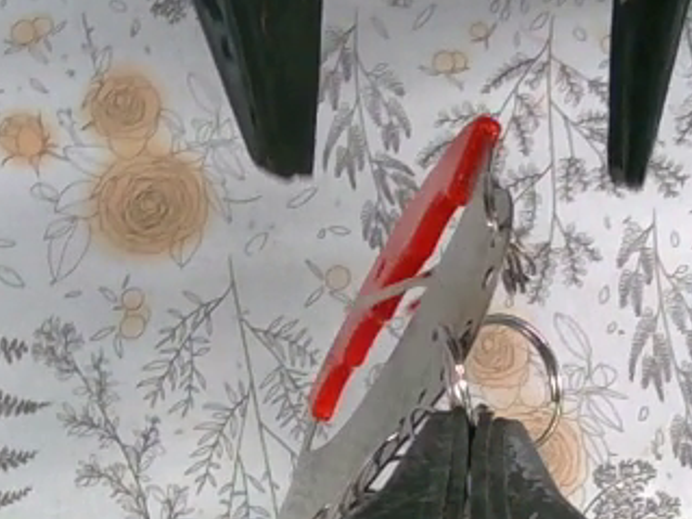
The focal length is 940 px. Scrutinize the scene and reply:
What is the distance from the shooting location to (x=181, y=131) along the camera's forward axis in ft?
1.250

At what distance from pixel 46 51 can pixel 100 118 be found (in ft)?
0.120

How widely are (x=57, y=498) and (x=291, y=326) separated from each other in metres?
0.101

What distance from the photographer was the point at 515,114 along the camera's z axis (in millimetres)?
373

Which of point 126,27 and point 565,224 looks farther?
point 126,27

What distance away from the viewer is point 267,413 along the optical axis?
0.345 m

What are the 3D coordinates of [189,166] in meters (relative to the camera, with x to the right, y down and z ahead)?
(-0.058, -0.035, 0.376)

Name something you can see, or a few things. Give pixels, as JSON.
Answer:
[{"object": "silver-and-red fob", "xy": [404, 274]}]

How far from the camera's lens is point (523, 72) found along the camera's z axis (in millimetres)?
378

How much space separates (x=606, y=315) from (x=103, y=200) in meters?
0.196

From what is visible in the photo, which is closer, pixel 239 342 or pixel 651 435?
pixel 651 435

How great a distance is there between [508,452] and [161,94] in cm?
29.7

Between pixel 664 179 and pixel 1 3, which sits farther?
pixel 1 3

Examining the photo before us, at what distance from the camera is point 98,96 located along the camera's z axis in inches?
15.28

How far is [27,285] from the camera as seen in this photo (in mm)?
367

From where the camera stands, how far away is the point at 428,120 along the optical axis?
37.6 cm

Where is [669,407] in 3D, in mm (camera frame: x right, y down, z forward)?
(121, 55, 334)

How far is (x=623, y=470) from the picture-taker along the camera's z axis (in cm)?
32.8
